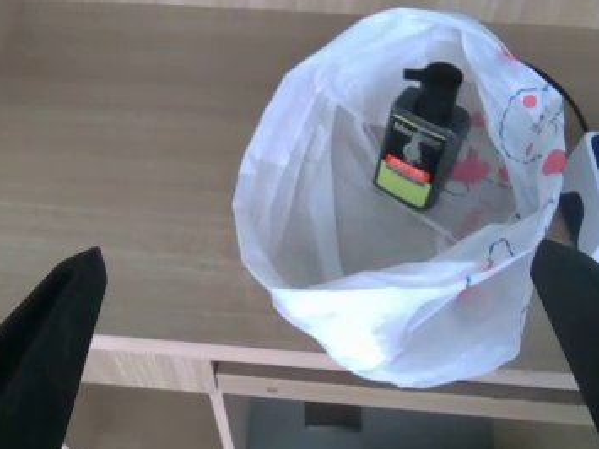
- I'm curious how wide the bag is.
- My estimate is 25.0 centimeters.
- What is the depth value of the bag?
- The bag sits about 37.1 centimeters away.
